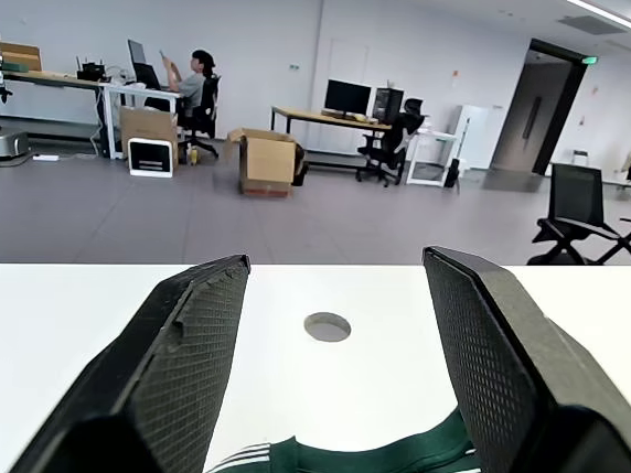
Question: Point (185, 353) further away than the collar near (381, 465)?
Answer: Nope.

Question: Estimate the camera's range to point (171, 429). [centimeters] Say it as you would aloud.
Answer: Six centimetres.

Question: Range to point (348, 296) in centimeters? Say it as you would aloud.
Answer: Forty-four centimetres.

Question: Looking at this photo, what's the depth of point (279, 447) in centimeters? Say it as you would aloud.
Answer: Twenty-two centimetres.

